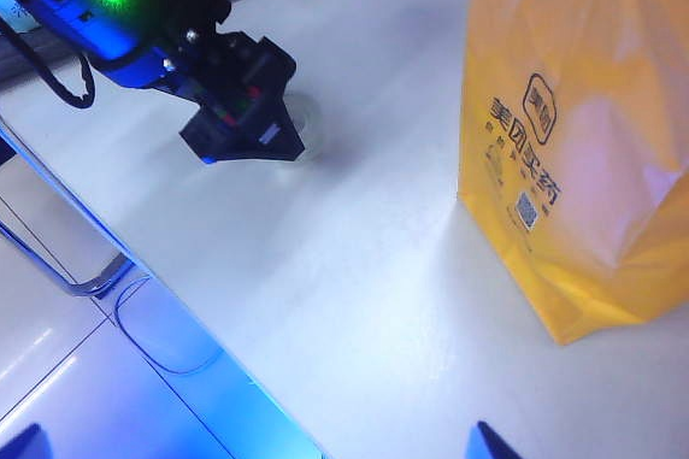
The axial distance from the jaws to the bag @ 575,113 is 9.2 centimeters.
Laterally, the bag @ 575,113 lies away from the gripper tips by 8.4 centimeters right.
In the gripper frame, the bag @ 575,113's up/down displacement from the approach line is 2.4 centimeters up.
